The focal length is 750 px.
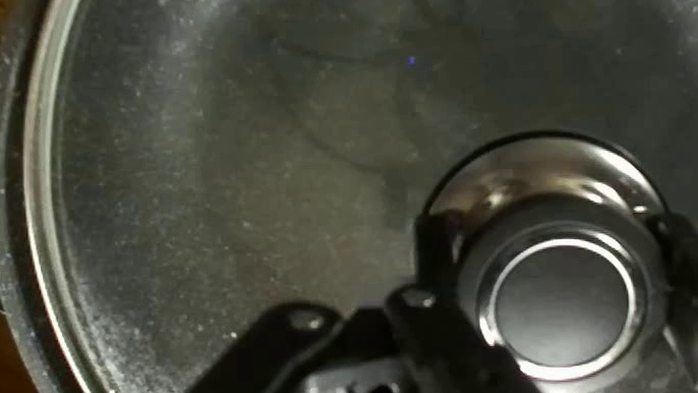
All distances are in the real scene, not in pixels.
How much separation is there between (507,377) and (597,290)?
0.073 m

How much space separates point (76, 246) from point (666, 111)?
7.73 inches

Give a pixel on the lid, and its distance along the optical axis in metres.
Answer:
[457,55], 0.250 metres

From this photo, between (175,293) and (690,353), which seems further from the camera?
(175,293)

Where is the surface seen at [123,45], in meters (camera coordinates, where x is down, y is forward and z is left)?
(-0.045, 0.232, 0.067)

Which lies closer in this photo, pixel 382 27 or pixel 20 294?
pixel 20 294

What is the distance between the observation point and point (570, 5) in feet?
0.791

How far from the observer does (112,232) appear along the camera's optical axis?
0.811 feet

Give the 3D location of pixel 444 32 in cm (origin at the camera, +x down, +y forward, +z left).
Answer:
(-5.5, 24.8, -3.2)

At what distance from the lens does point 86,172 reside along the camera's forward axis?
0.240 meters

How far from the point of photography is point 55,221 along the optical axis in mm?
234

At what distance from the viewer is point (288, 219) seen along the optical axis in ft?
0.867

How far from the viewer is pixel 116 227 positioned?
0.248 metres

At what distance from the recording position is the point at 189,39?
0.242m

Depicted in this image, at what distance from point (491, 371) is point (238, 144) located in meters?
0.176

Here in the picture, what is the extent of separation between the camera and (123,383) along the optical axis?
245 mm

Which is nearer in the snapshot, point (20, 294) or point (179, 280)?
point (20, 294)

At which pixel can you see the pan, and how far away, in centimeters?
(4, 172), 21.9 centimeters

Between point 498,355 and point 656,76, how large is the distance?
175 mm
